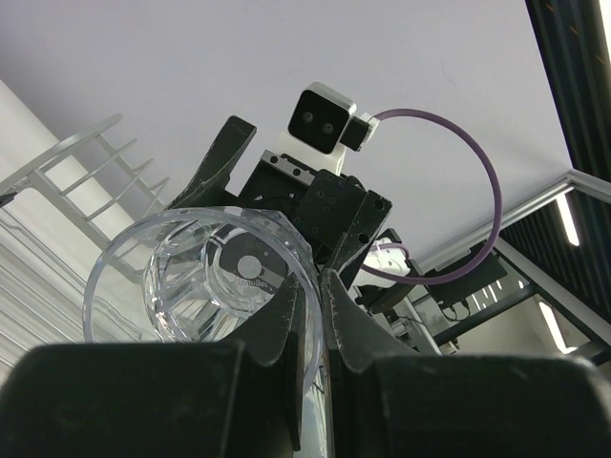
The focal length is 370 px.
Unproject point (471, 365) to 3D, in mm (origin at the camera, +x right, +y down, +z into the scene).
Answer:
(14, 12, 32)

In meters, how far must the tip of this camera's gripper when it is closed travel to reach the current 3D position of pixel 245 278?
0.048

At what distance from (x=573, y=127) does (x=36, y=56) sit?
3.185 m

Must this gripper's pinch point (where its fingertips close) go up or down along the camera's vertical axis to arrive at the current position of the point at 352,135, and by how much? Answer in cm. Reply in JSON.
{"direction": "up", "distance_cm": 9.4}

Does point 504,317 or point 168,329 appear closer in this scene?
point 168,329

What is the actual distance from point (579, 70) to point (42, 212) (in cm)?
291.5

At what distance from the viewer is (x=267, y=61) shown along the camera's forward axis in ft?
2.446

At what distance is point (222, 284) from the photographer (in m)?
0.182

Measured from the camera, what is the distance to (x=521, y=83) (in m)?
0.817

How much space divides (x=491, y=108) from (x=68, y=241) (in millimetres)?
879

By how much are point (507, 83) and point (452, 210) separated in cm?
31.1

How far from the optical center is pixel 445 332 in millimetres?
4710

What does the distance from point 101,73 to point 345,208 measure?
68.4 cm

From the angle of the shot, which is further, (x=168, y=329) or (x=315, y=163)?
(x=315, y=163)

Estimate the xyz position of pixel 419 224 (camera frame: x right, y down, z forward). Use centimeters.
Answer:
(27.8, -1.2, 94.8)

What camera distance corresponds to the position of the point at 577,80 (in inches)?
94.03

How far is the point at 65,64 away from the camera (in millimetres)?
707

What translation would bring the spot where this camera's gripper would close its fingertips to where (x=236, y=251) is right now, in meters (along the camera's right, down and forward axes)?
(-0.037, -0.009, 0.032)

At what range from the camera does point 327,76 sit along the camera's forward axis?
30.35 inches

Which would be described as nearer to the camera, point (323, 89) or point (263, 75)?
point (323, 89)

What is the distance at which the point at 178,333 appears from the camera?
0.545 ft

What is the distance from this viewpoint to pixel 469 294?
1.066 metres

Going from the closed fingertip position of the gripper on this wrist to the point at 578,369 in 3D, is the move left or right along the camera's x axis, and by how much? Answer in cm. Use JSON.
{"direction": "right", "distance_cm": 2.3}

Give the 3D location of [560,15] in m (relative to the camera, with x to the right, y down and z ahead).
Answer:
(1.509, -1.289, 2.222)

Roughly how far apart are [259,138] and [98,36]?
352 mm

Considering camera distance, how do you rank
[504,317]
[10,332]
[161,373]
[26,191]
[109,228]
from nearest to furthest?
[161,373] < [10,332] < [26,191] < [109,228] < [504,317]

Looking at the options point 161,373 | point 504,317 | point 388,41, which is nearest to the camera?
point 161,373
